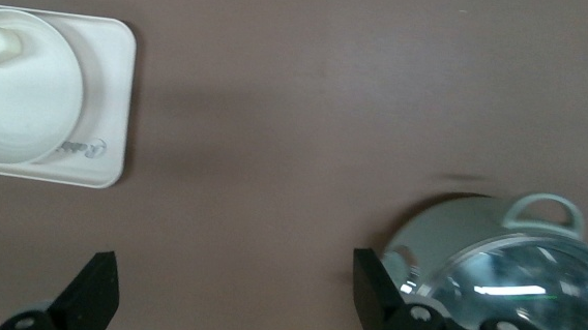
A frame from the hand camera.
Q: The pot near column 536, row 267: how do the jaws need to move on all three axes to get there (metres)? Answer in a sentence.
A: Go 0.322 metres to the right, 0.148 metres down and 0.264 metres forward.
Q: Camera view: the tray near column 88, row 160 left or right of the gripper? Tell me briefly.
A: From what I can see, left.
Q: Project the fingertip-to-tray vector onto the approach axis: how long is it (metres)? Answer in a sentence.
A: It's 0.358 metres.
